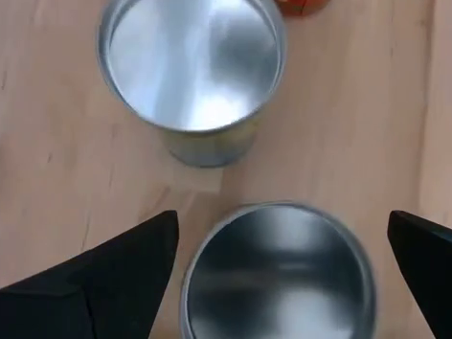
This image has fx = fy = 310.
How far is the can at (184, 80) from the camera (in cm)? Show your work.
Physical size ≈ 6.3 cm
Edges: (105, 80), (280, 80)
Size in the image = 280 - 105 = 175 px
Distance from the camera = focal length · physical size / size in the image = 310 · 6.3 / 175 = 11.2 cm
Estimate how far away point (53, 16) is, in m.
0.20
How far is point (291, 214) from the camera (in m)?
0.12
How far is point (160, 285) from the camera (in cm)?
9.0
